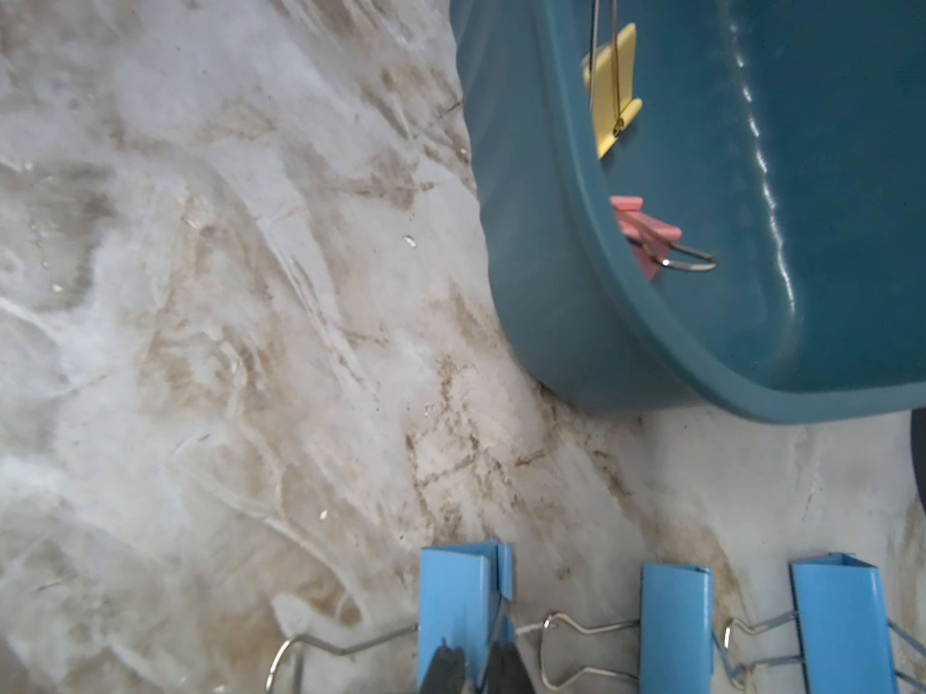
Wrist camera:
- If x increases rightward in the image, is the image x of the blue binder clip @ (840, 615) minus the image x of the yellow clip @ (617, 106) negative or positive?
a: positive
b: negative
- a: positive
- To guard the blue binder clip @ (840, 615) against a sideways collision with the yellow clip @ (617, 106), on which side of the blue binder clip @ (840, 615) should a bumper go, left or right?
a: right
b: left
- b: left
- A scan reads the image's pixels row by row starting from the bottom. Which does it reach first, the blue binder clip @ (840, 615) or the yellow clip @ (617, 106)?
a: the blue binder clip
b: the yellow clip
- a: the blue binder clip
